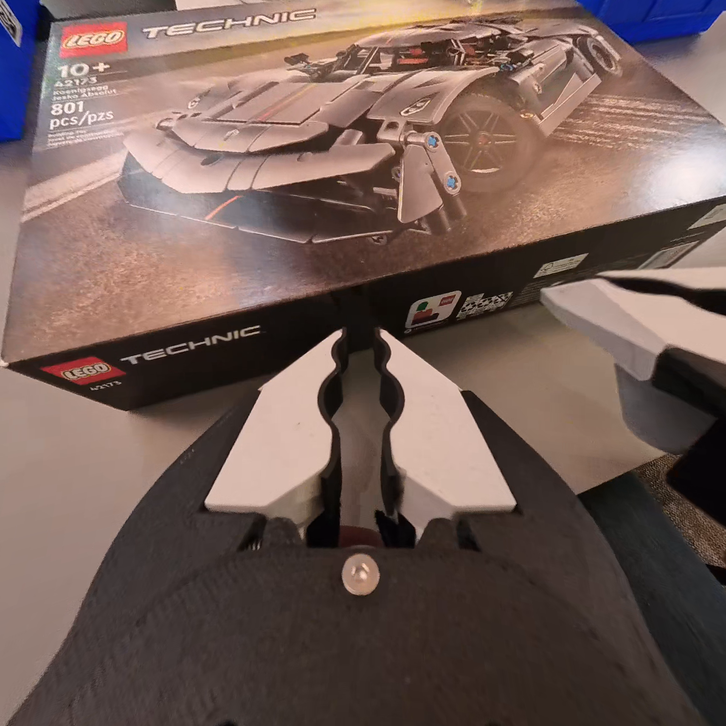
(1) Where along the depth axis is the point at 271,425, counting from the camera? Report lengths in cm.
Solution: 8.2 cm from the camera.
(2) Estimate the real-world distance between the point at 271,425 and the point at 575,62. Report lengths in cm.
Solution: approx 29.8 cm
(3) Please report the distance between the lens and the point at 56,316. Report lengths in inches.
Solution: 4.8 in from the camera.
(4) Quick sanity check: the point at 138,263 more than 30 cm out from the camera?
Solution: no
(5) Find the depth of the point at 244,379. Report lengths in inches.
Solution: Close to 7.2 in.
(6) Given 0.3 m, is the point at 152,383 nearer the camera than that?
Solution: yes
